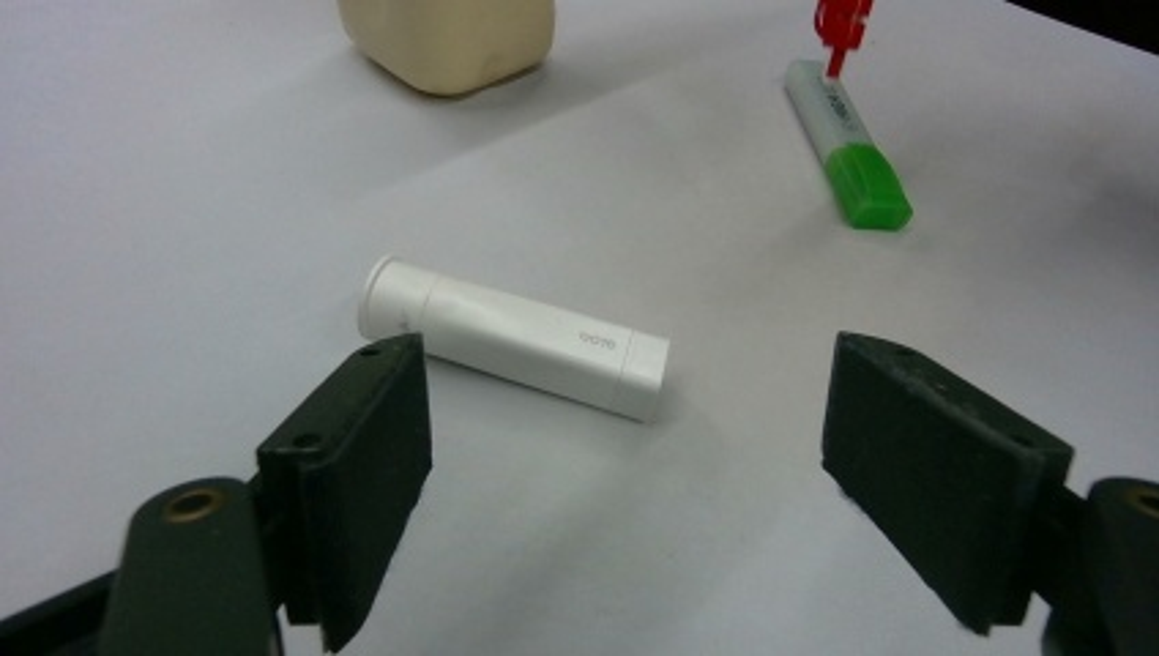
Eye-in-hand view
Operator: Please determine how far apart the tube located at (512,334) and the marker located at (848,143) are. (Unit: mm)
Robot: About 186 mm.
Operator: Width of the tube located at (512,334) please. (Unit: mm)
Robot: About 24 mm.
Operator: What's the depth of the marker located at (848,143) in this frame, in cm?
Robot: About 26 cm.
